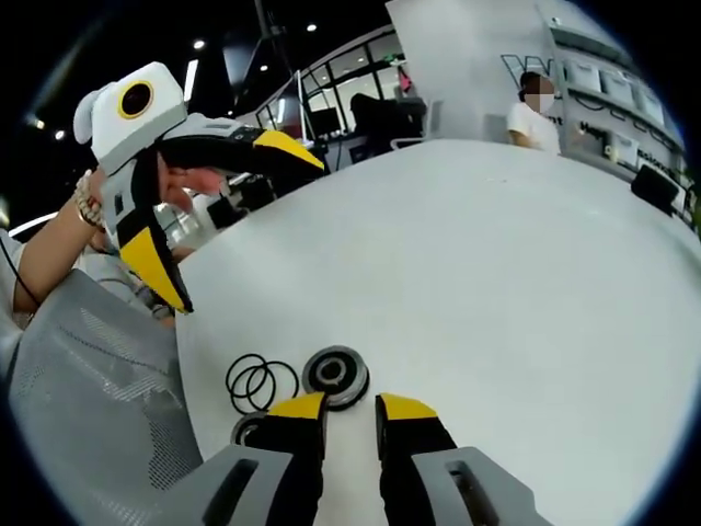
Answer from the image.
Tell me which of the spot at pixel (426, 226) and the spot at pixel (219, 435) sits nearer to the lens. the spot at pixel (219, 435)
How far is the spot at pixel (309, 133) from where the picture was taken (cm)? 53.4 cm
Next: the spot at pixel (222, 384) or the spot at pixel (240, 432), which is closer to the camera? the spot at pixel (240, 432)
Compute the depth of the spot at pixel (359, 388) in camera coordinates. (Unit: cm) 12.8 cm
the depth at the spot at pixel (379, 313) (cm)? 18.4 cm
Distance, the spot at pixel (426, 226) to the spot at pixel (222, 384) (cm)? 27.5 cm
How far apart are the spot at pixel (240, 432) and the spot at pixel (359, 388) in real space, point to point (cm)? 8.2 cm
